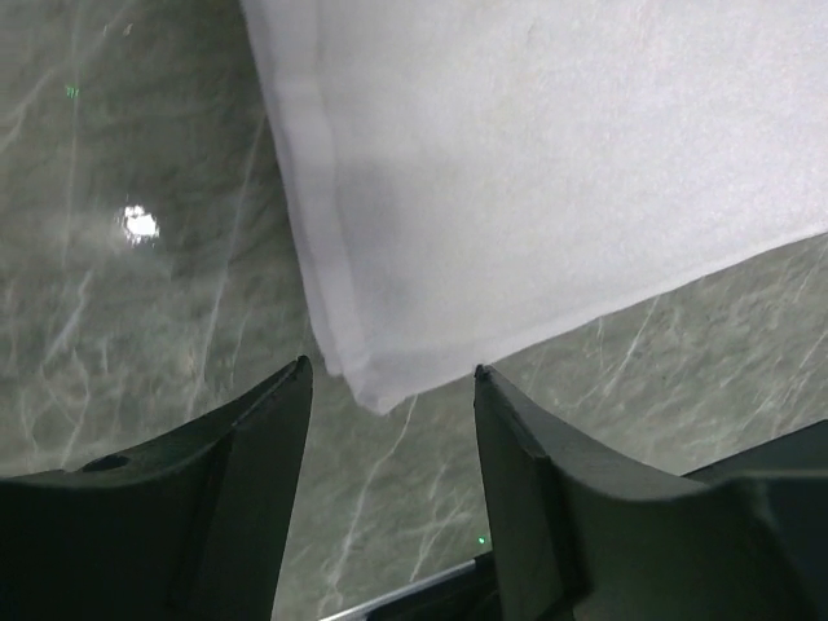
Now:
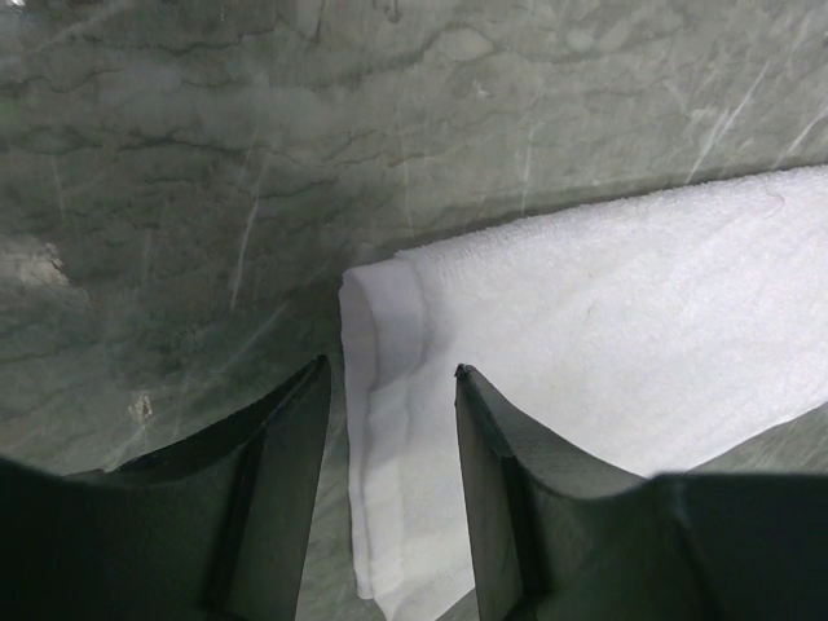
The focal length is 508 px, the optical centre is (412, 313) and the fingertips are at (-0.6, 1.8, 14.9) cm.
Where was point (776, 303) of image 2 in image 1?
[777, 58]
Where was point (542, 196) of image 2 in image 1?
out of view
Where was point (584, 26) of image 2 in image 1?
out of view
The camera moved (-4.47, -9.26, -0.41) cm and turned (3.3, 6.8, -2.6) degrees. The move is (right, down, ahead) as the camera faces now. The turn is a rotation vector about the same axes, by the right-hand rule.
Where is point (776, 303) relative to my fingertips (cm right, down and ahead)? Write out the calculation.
In image 1: (777, 58)
Lens distortion: small
With the camera's turn undone = (777, 58) rotated by (-3.3, -6.8, 2.6) degrees = (694, 124)
Disparity in y = 124 - 303 = -179 px
Pixels from centre = 124 - 313 = -189 px
Depth = (focal length · move down - pixels from centre · move ahead) / disparity = (508 · (-9.26) - (-189) · (-0.41)) / (-179) = (-4704.08 - 77.49) / (-179) = -4781.57 / (-179) = 26.7 cm
Right of the camera ≈ 19.4 cm
Down from the camera ≈ -0.6 cm
From the fingertips = (right, down, depth) - fingertips = (19.4, -0.6, 26.7) - (-0.6, 1.8, 14.9) = (20.0, -2.4, 11.8) cm
Between the fingers? no
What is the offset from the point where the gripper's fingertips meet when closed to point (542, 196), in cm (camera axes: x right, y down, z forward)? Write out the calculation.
In image 1: out of view, so can't triangulate
Depth by eye ≈ 17.0 cm
Right of the camera = (x - centre x) · depth / focal length = (542 - 412) · 17.0 / 508 = 4.4 cm
Down from the camera = (y - centre y) · depth / focal length = (196 - 313) · 17.0 / 508 = -3.9 cm
From the fingertips = (right, down, depth) - fingertips = (4.4, -3.9, 17.0) - (-0.6, 1.8, 14.9) = (5.0, -5.7, 2.1) cm
Between the fingers? no
